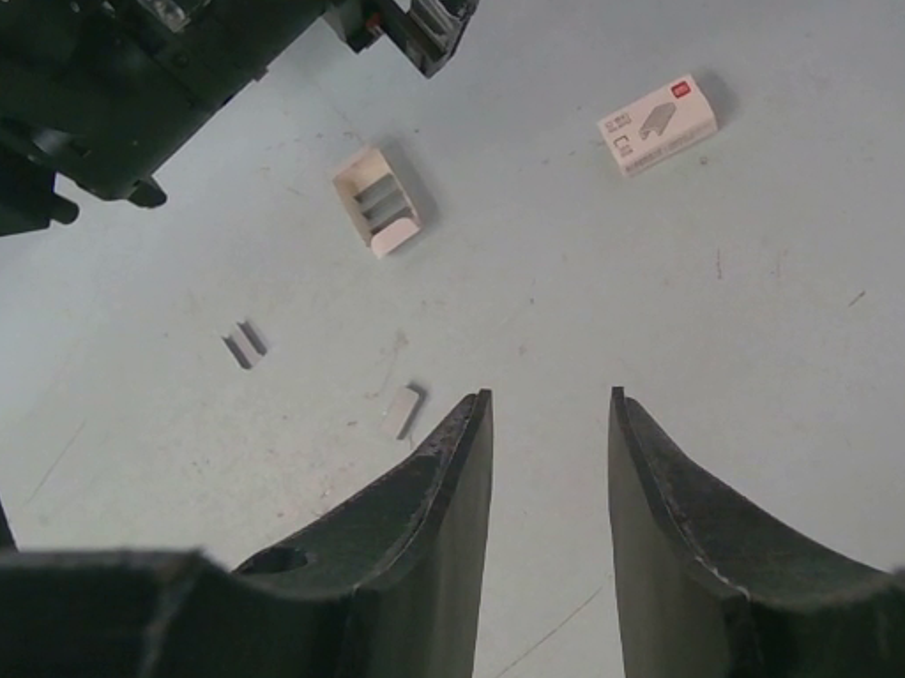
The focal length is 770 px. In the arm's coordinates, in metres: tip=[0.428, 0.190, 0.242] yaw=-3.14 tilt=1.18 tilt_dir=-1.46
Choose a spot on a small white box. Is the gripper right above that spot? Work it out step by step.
Small white box: at (667, 120)
Where the gripper would land: (670, 487)
Error right in the image ≈ 0.008 m
Error up in the image ≈ 0.181 m
Image right, in the arm's axes = (cos(yaw), sin(yaw)) = (cos(-3.14), sin(-3.14)) = (-1.000, -0.002)
Image up, in the arm's axes = (-sin(yaw), cos(yaw)) = (0.002, -1.000)
Move = error right · image right + error up · image up = 0.008 · (-1.000, -0.002) + 0.181 · (0.002, -1.000) = (-0.008, -0.181) m
New position = tip + move = (0.428, 0.190) + (-0.008, -0.181) = (0.420, 0.009) m
Distance to move = √((-0.008)² + (-0.181)²) = 0.181 m
Lined up (within 0.02 m)? 0.181 ≥ 0.02, so no
